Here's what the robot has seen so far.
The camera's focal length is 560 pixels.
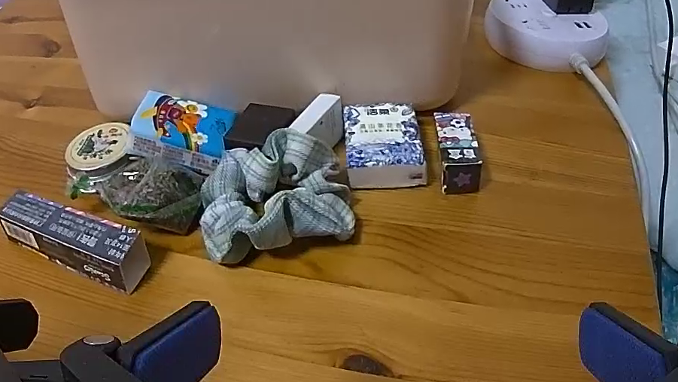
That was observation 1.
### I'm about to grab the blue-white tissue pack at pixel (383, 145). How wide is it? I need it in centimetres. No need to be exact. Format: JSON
{"result_cm": 5}

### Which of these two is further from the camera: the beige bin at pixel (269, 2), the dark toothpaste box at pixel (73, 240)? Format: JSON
{"result": "beige bin"}

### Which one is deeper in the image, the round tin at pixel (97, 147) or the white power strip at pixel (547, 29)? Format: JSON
{"result": "white power strip"}

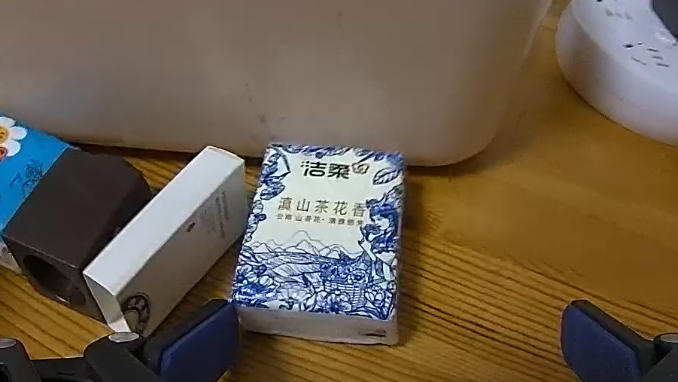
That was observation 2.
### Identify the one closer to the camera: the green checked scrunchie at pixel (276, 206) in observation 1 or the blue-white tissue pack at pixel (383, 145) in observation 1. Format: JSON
{"result": "green checked scrunchie"}

